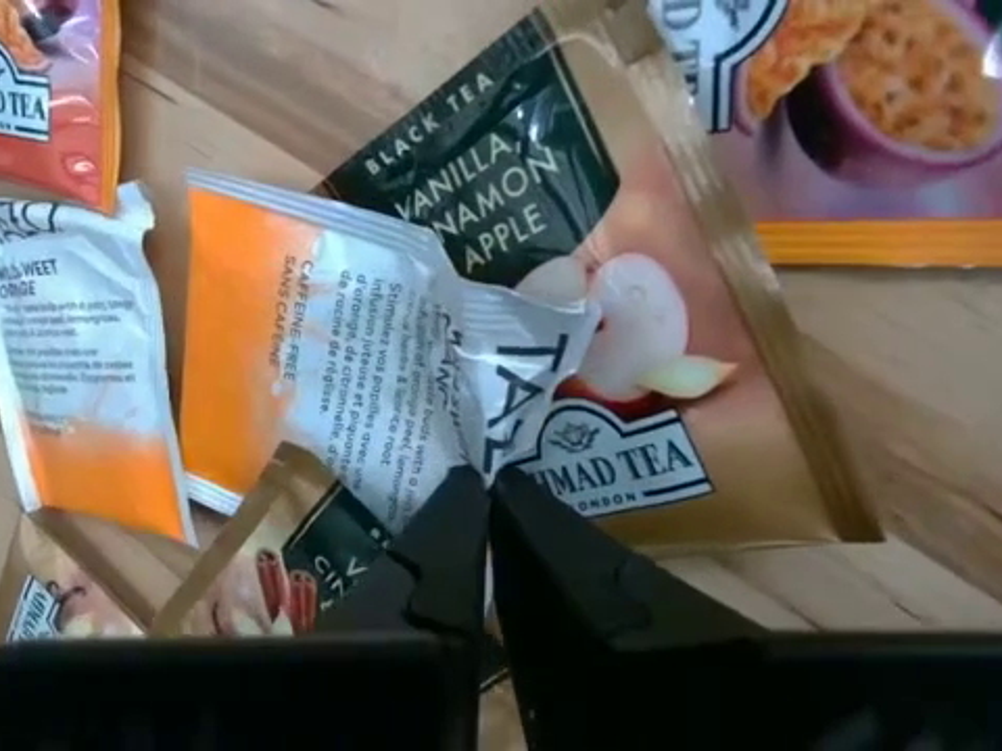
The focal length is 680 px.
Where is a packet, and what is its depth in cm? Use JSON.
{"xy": [65, 282], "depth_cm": 13.3}
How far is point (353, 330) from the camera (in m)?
0.11
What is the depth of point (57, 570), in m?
0.16
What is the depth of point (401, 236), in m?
0.10
